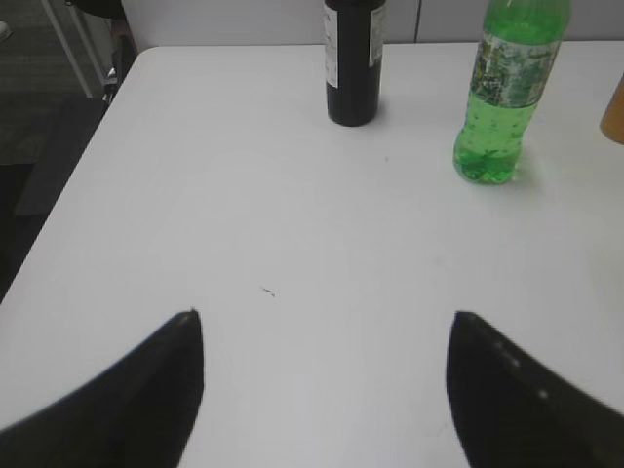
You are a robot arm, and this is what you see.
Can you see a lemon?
No.
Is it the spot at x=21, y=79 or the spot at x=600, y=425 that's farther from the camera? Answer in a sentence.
That would be the spot at x=21, y=79.
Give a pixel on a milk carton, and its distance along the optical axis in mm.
No milk carton in view, so I can't say.
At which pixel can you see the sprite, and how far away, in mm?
x=502, y=93, 379 millimetres
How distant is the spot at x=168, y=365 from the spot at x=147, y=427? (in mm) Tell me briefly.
Around 12 millimetres, point to point.
